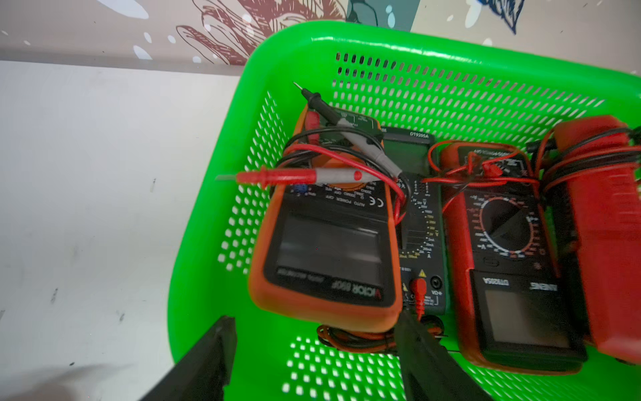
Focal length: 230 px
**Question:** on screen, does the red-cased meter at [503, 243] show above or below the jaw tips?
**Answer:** Above

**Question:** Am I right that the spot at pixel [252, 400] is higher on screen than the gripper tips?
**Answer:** No

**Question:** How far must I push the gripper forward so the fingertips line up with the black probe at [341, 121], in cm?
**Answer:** About 11.1 cm

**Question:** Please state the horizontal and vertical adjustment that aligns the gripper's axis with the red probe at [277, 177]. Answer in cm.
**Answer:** Left by 2.3 cm and up by 3.8 cm

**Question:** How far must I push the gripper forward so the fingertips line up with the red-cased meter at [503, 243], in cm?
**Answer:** About 9.4 cm

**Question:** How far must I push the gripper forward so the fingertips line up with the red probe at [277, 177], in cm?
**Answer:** About 5.8 cm

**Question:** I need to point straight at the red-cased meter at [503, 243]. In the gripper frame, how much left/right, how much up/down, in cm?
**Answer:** Right by 16.3 cm and down by 3.4 cm

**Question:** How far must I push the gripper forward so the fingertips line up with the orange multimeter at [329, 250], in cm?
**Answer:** About 3.8 cm

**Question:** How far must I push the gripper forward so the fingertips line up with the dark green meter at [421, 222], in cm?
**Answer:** About 10.9 cm

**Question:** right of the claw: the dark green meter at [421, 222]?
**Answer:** Yes

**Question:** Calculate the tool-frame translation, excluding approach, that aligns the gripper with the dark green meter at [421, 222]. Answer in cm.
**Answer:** Right by 9.5 cm and down by 2.4 cm

